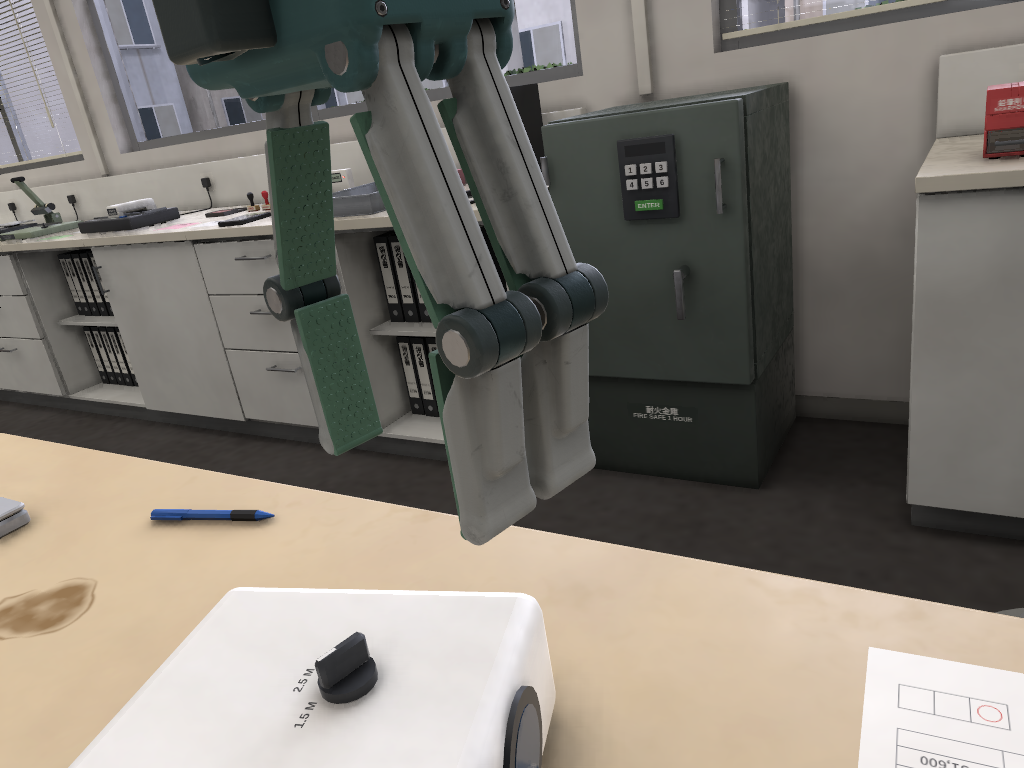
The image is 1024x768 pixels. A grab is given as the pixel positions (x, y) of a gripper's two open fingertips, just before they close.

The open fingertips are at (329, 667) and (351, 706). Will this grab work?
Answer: Yes

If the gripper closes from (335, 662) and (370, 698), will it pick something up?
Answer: Yes

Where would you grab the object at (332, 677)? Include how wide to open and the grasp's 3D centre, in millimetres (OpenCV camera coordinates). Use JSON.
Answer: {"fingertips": [[300, 716], [396, 644]], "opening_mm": 56, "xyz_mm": [-76, 140, 361]}

